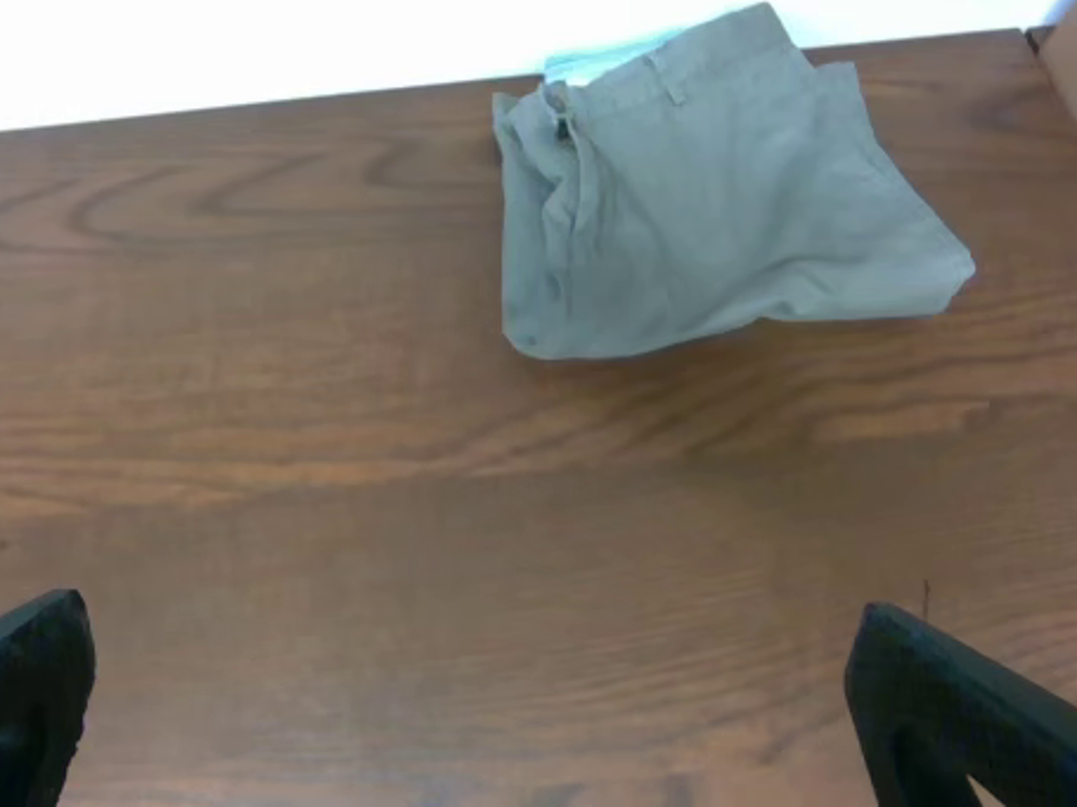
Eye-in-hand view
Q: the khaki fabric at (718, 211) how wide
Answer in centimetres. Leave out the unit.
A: 27.4
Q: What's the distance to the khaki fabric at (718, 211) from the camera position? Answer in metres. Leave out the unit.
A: 0.538
